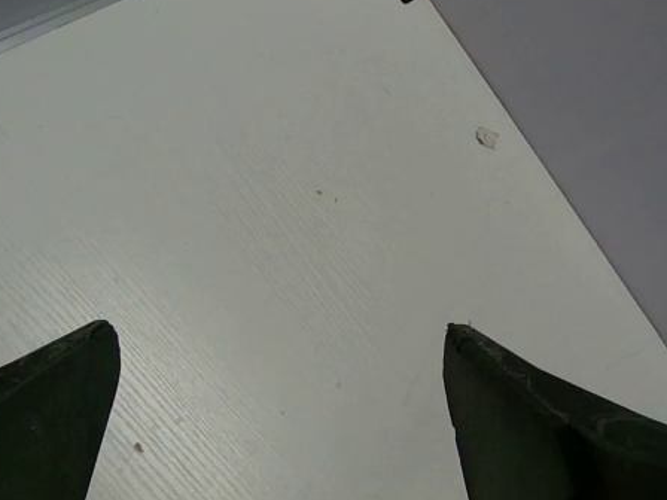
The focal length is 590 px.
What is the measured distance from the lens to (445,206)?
1.793 feet

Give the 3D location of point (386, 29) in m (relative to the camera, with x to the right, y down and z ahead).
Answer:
(0.050, -0.211, 0.568)

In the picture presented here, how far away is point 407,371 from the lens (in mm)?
474

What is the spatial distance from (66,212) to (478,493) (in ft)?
1.067

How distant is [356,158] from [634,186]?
0.967 ft

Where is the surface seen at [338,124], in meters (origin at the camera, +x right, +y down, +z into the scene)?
(0.004, -0.107, 0.504)

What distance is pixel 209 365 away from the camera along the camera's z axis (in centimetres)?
38.8

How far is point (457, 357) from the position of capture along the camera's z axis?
136 millimetres

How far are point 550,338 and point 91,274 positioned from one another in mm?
428

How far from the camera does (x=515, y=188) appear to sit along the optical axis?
23.93 inches

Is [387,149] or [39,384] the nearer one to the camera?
[39,384]

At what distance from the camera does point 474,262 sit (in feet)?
1.798

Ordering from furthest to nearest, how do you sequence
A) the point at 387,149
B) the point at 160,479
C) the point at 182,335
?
the point at 387,149, the point at 182,335, the point at 160,479

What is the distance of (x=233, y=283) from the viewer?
0.413m

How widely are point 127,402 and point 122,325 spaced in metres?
0.049

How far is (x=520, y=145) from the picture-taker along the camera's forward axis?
62.9 cm

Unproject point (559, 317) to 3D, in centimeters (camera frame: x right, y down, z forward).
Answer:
(22.4, 6.8, 59.1)

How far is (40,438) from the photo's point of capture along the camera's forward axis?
4.02 inches

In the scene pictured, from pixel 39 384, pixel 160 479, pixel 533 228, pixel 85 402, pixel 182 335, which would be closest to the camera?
pixel 39 384

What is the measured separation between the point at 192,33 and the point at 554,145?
0.385 m

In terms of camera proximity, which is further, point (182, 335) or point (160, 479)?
point (182, 335)

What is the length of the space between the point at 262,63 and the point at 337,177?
11.1 centimetres
